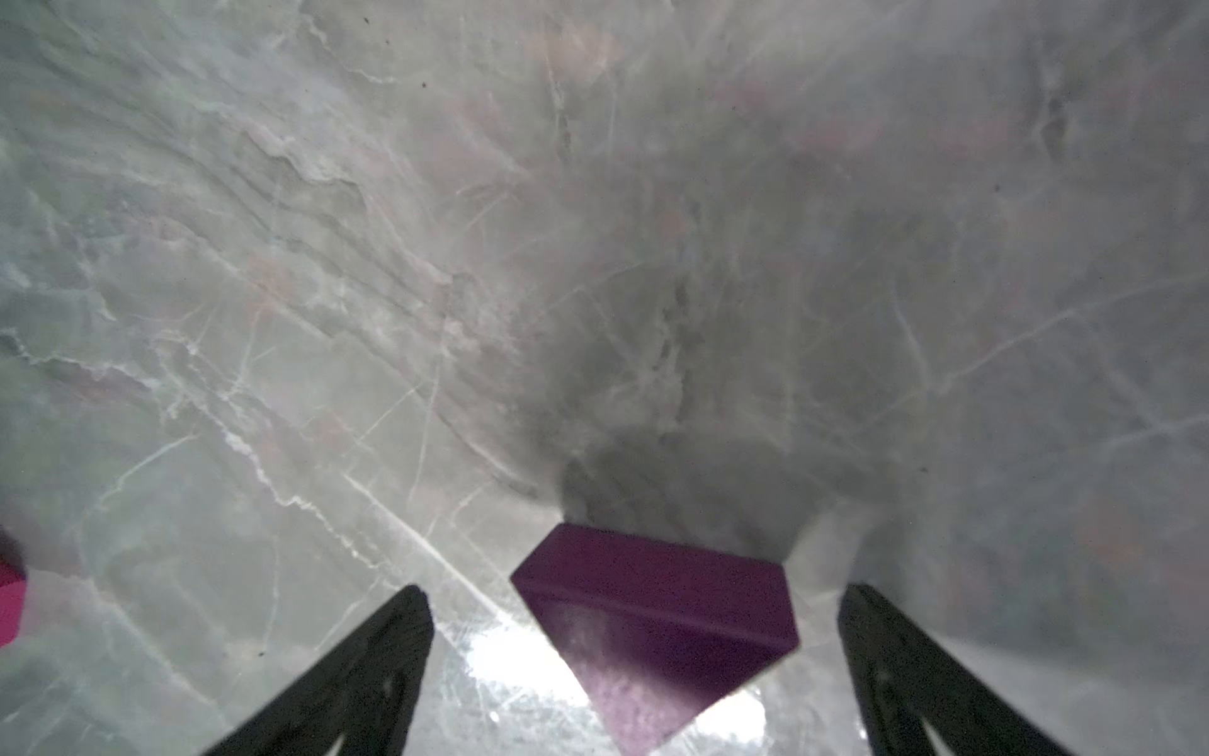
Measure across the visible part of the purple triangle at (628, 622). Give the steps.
Physical size: about 4.3 cm
Edge pixels: (568, 665), (724, 554)
Apparent size = sqrt((724 - 568)^2 + (665 - 554)^2) = 191 px
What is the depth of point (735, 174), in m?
0.10
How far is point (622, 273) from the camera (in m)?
0.11
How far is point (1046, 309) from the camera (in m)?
0.09
